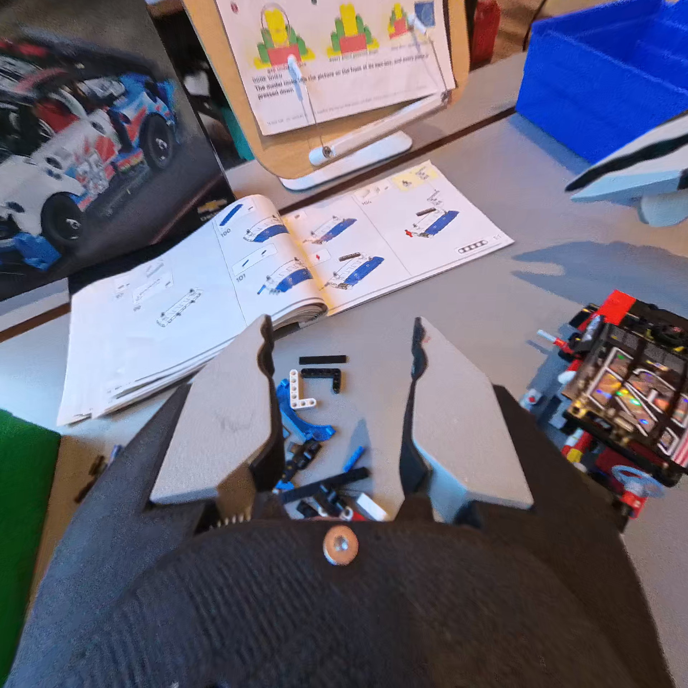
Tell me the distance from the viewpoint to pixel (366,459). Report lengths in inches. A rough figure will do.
10 in.
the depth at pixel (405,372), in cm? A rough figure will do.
28 cm.
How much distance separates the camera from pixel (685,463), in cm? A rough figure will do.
16 cm.
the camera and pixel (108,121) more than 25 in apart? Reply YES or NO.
NO.
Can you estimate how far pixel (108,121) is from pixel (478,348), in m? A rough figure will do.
0.44 m.
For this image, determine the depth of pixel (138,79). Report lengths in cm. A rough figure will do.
29 cm.
